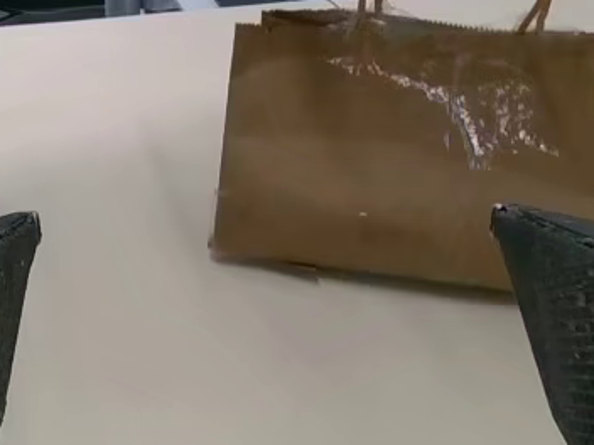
Q1. Between the bag at pixel x=444, y=145 and pixel x=527, y=250, how far is it? I need it in cm. Just the number.
A1. 24.5

Q2. Looking at this photo, what's the depth of the bag at pixel x=444, y=145? I need it in cm. Just the number.
A2. 33.7

Q3. Pixel x=527, y=250 or pixel x=296, y=159: which one is nearer the camera?
A3. pixel x=527, y=250

Q4. what's the real distance pixel x=588, y=434 to pixel x=296, y=159
I need it in cm. Just the number.
A4. 26.1

Q5. From where this photo was taken, how far away is pixel x=350, y=90? I need it in cm. Just the number.
A5. 33.4

